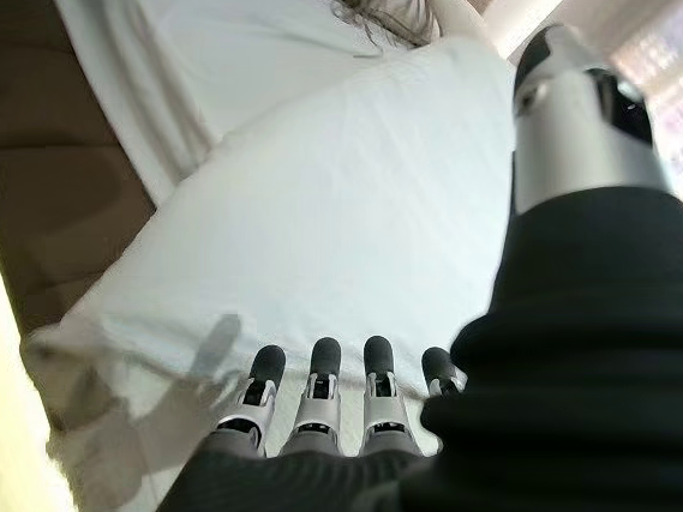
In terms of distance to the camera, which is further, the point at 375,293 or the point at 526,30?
the point at 526,30

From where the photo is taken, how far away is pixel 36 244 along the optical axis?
41.8cm

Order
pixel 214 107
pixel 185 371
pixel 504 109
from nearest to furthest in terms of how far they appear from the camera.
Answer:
pixel 185 371 → pixel 214 107 → pixel 504 109

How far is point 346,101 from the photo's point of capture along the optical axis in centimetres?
45.7

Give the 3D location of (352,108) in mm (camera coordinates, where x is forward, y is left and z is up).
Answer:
(451, -15, 179)

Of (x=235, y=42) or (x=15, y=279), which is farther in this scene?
(x=235, y=42)

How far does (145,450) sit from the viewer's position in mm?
295

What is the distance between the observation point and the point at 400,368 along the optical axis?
0.931 feet

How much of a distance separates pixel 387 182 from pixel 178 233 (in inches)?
8.26

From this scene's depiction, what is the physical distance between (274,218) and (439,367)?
0.775 ft

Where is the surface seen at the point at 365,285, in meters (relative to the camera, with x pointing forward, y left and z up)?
(0.308, -0.022, -0.026)

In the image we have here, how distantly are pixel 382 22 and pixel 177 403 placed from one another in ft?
3.634

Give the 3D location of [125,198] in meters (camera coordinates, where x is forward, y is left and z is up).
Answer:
(0.480, 0.272, 0.073)

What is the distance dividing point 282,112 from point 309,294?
0.232 m

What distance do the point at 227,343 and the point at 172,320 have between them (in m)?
0.045

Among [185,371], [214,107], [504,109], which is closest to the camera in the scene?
[185,371]

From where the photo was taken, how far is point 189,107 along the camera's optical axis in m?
0.446

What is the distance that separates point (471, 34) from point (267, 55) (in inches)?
43.28

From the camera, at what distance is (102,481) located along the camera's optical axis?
297 mm

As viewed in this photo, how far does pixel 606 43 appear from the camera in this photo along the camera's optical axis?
198.3 cm

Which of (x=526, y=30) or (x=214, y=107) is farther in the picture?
(x=526, y=30)

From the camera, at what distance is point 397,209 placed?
0.374m

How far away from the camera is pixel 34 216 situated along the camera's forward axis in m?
0.432
